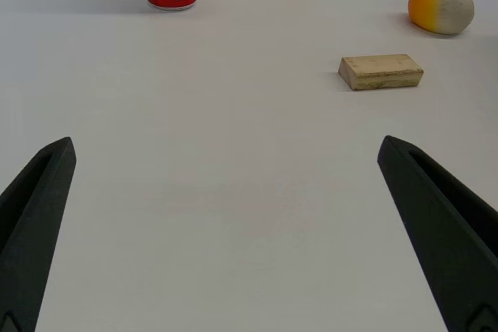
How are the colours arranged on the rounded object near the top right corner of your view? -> Yellow-orange and whitish-grey sections
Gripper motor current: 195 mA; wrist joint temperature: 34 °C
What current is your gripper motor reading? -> 195 mA
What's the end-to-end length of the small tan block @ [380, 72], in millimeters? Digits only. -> 68
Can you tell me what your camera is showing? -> Between my two dark gripper fingers is a pale, mostly empty surface, with a small tan block, a rounded yellow and whitish object and the bottom of something red near the far edge.
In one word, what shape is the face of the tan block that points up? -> Rectangular
